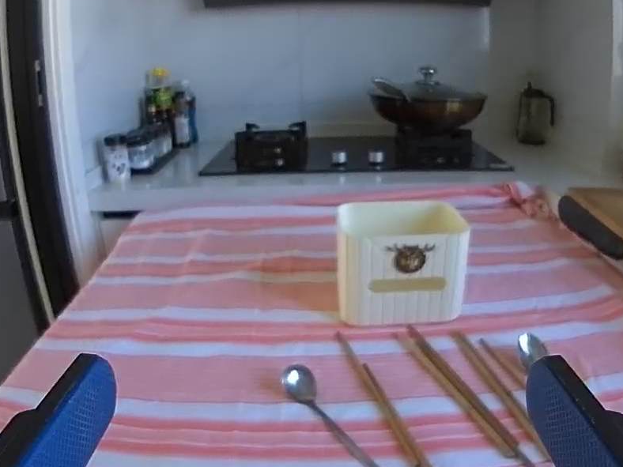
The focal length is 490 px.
[request] How far off is the metal spoon seen at (299, 379) from whoever took this picture?
[reply] Roughly 0.488 m
[request] Can you tell how far the cream rectangular bin is from the camera?
[reply] Roughly 0.579 m
[request] Quick one: is the cream rectangular bin under 0.21 m wide?
[reply] Yes
[request] If I'm looking through this camera, how far away is the black gas hob?
[reply] Roughly 1.253 m
